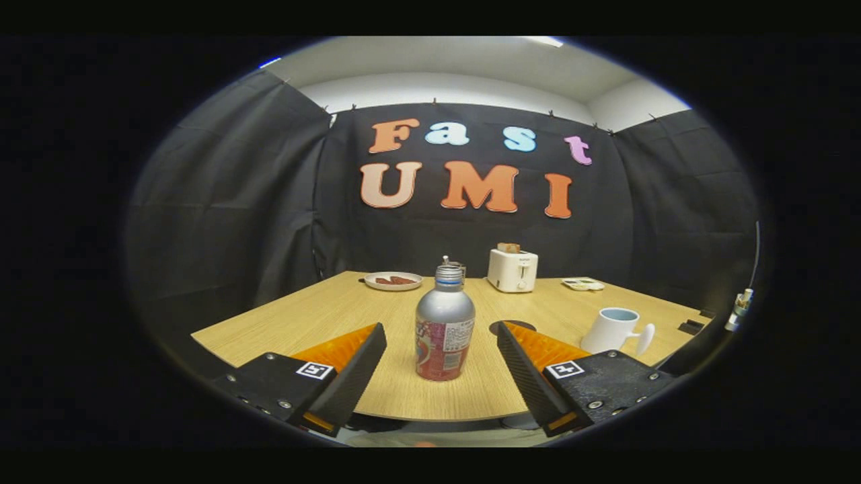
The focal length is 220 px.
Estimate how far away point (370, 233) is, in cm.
90.6
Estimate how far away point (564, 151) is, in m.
0.795
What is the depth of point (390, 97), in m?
0.900
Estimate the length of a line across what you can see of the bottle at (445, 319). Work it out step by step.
Physical span ≈ 6.5 cm
Endpoints: (415, 318), (474, 320)
Apparent span = √((474 - 415)² + (320 - 318)²) = 59 px
